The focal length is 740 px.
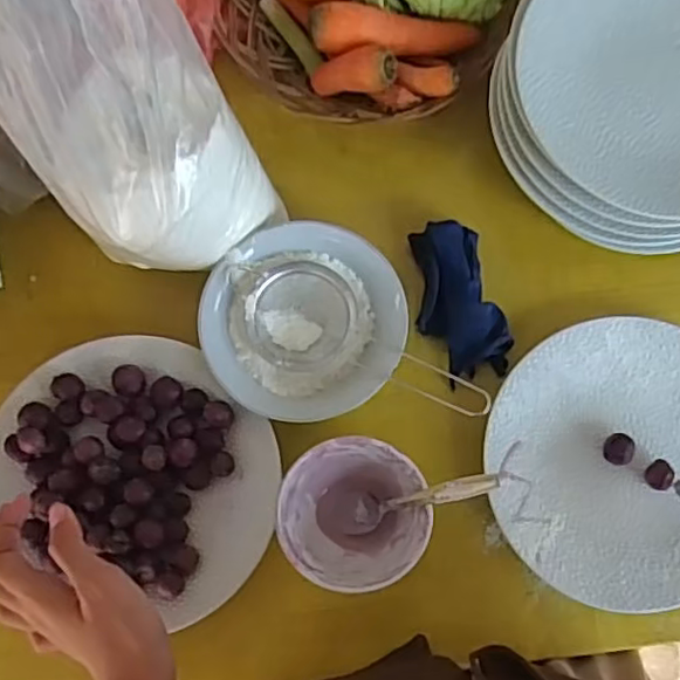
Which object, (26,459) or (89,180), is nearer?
(89,180)

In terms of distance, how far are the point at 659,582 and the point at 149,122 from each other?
0.434m

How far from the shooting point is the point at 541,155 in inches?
19.81

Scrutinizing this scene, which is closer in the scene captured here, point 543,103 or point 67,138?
point 67,138

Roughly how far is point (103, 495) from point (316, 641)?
0.175m

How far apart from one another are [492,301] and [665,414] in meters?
0.151

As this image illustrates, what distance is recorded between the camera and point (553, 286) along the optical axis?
1.825 feet

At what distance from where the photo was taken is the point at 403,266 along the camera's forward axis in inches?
21.84

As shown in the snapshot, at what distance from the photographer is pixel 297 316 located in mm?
544

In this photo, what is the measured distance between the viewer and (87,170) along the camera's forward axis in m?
0.445

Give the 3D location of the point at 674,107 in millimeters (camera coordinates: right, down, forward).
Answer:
(231, -157, 508)

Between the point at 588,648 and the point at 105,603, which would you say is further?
the point at 588,648

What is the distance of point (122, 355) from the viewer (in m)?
0.538

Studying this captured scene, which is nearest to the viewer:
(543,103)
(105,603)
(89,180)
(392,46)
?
(105,603)

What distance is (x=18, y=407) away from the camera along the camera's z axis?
52.6cm

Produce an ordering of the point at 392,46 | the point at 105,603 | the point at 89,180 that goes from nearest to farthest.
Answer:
the point at 105,603 → the point at 89,180 → the point at 392,46

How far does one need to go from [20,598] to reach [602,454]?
0.385 m

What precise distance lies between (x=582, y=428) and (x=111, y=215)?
34.4 centimetres

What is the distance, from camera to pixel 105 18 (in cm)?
38.8

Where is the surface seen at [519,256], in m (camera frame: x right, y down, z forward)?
(0.139, -0.062, 0.567)

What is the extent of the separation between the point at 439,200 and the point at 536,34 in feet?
0.431

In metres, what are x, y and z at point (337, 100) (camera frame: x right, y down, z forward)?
(0.001, -0.179, 0.586)

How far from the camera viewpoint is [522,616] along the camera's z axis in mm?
494
